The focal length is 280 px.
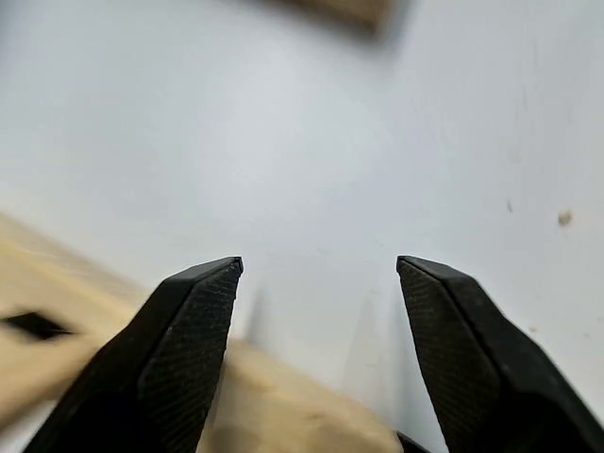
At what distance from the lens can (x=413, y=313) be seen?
0.294ft

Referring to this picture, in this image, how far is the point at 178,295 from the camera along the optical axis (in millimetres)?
66

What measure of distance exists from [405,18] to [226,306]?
143mm

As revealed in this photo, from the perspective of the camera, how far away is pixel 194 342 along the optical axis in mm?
67

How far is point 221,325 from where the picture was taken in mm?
83

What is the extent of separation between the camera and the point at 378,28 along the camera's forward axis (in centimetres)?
12.4

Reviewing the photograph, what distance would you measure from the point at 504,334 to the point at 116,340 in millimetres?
77

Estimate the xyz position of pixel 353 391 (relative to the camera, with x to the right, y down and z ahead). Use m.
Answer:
(0.017, 0.058, 0.114)

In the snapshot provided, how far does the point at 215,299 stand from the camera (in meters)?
0.08

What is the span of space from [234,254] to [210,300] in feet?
0.17

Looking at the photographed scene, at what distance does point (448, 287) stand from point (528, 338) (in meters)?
0.02

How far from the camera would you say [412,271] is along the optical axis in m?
0.09

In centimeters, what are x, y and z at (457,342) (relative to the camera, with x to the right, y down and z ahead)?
(3.2, 2.1, 6.2)

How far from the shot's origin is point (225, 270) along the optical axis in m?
0.09

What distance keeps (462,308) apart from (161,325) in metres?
0.06

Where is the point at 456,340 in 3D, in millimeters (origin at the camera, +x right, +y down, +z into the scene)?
(32, 21, 63)

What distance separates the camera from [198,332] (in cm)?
6.9

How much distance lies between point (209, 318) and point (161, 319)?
0.051 feet
